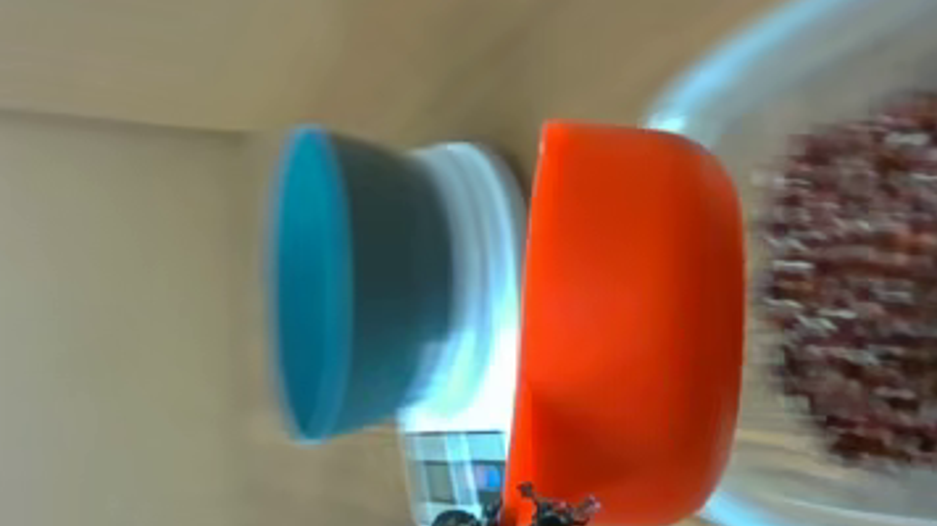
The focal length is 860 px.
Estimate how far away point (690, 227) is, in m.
0.119
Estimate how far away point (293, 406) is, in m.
0.479
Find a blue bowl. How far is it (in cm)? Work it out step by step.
Pixel: (359, 261)
Edge pixels: (360, 143), (360, 427)
Span in pixels = 427 - 143 = 284 px
True span ~ 13.7 cm
Depth = focal length * true span / span in pixels = 860 * 13.7 / 284 = 41.5 cm
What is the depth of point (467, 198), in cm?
42.8
